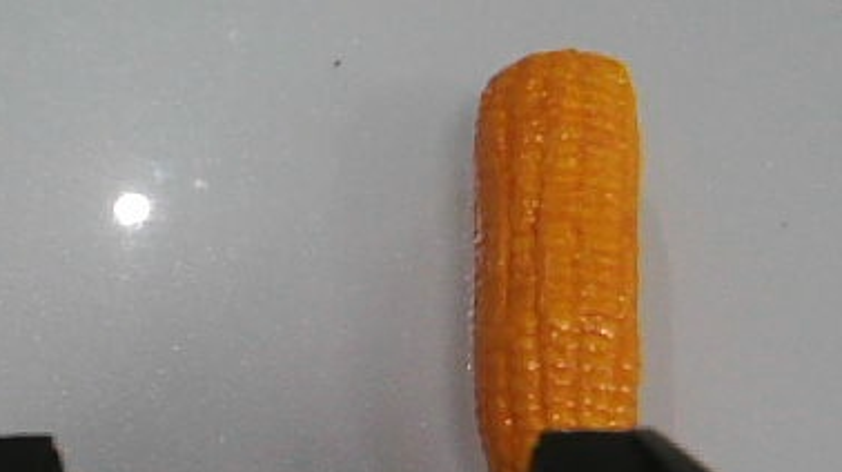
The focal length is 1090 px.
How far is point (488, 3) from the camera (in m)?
0.368
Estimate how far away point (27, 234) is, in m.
0.337
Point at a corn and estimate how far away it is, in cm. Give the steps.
Position in the image: (560, 272)
Edges: (473, 284), (640, 286)
Size in pixels = √((640 - 473)² + (286 - 284)²) = 167 px
Actual size ≈ 4.1 cm
Distance from the camera = focal length × actual size / size in pixels = 1090 × 4.1 / 167 = 26.8 cm
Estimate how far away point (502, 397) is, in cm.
26.8
